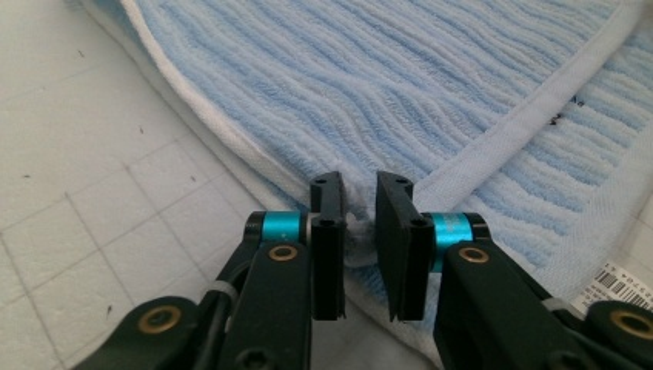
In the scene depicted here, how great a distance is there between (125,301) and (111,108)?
3.18 inches

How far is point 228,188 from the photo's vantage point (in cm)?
12.1

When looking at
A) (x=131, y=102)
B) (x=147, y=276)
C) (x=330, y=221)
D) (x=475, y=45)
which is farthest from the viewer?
(x=475, y=45)

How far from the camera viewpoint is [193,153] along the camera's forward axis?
0.420ft

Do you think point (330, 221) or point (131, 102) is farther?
point (131, 102)

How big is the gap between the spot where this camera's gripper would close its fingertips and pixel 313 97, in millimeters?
50

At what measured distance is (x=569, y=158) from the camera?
0.149 m

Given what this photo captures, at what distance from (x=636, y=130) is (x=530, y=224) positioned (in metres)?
0.094

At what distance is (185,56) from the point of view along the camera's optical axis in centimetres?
15.7

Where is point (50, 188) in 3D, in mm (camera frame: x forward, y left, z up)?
(114, 95, -1)

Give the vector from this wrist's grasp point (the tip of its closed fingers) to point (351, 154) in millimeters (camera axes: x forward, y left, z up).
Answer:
(5, 1, 18)

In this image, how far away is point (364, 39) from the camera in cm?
17.2

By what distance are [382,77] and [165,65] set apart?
0.321 feet

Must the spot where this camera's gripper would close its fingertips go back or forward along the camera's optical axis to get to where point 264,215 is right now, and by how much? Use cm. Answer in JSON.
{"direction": "back", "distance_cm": 2.7}

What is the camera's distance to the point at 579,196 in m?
0.137

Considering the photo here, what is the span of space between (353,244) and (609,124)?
0.513 ft

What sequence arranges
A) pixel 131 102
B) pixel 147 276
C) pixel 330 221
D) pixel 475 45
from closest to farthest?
1. pixel 330 221
2. pixel 147 276
3. pixel 131 102
4. pixel 475 45

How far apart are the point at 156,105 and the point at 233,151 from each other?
46 millimetres

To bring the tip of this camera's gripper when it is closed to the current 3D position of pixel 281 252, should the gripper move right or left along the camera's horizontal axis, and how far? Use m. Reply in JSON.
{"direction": "left", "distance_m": 0.019}

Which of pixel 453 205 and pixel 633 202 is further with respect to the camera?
pixel 633 202

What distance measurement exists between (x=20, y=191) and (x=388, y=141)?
0.131m

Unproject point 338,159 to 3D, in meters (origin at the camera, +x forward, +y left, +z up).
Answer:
(0.112, -0.004, 0.009)

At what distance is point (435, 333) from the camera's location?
78mm

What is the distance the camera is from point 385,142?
0.129 m

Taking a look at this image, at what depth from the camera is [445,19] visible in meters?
0.191

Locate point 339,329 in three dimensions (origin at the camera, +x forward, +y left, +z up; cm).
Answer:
(10.0, -0.4, -4.3)

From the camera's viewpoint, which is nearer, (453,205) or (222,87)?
(453,205)
